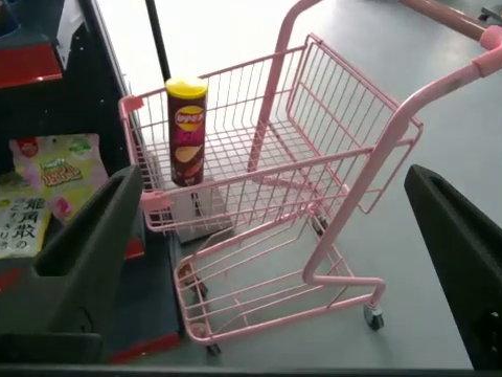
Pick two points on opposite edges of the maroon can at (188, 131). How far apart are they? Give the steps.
Real size ≈ 6.0 cm
Opposite edges: (169, 131), (204, 131)
Size in pixels = 204 − 169 = 35 px
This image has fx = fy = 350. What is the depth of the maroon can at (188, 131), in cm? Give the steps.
Distance from the camera = focal length × real size / size in pixels = 350 × 6.0 / 35 = 60.0 cm
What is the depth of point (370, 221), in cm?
139.9
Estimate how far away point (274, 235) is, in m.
1.30
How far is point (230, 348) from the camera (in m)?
1.07
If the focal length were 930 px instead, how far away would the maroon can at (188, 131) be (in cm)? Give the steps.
Distance from the camera = focal length × real size / size in pixels = 930 × 6.0 / 35 = 159.4 cm
